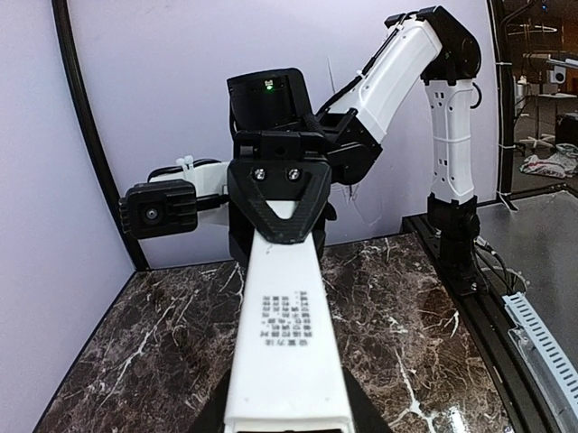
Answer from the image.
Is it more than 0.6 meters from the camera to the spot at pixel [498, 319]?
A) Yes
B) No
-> B
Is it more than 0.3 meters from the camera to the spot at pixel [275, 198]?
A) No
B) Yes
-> A
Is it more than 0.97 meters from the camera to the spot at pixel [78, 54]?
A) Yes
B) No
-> B
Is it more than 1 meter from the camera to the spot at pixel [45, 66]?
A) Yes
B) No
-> B
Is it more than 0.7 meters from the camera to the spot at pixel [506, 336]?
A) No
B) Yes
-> A
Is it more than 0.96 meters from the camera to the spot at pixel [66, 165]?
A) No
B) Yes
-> A
